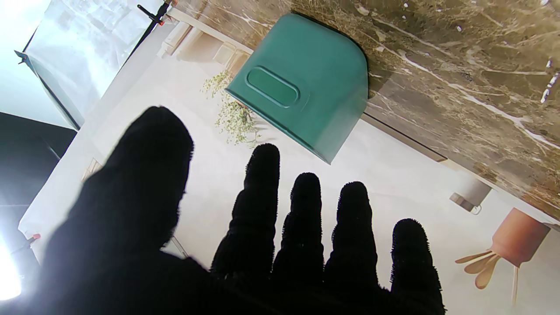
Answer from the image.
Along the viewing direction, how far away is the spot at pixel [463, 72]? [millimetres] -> about 232 mm
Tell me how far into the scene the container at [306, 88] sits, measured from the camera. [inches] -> about 11.7 in
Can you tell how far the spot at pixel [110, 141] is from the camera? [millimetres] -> about 983 mm
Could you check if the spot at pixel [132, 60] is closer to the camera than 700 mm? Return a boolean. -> false
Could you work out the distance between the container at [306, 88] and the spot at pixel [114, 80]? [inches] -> about 44.4 in
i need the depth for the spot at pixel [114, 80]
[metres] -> about 1.061 m
